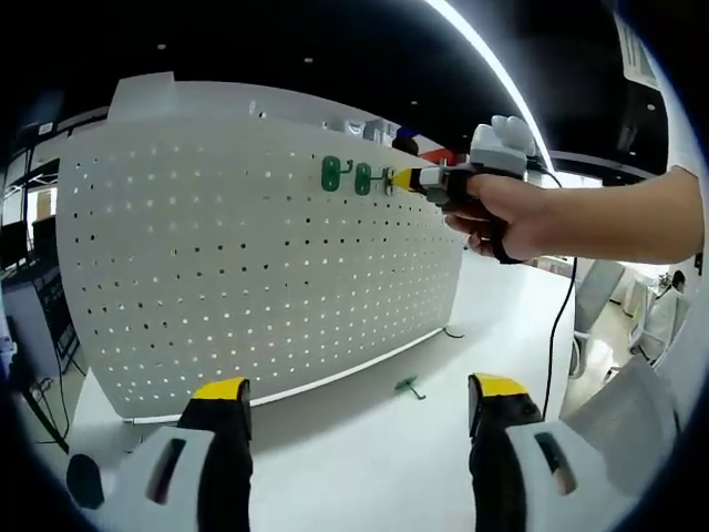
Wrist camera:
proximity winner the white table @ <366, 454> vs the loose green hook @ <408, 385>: The white table.
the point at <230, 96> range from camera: 179.4 cm.
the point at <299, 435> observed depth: 24.7 cm.
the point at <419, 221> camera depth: 39.2 cm.
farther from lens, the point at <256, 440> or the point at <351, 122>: The point at <351, 122>.
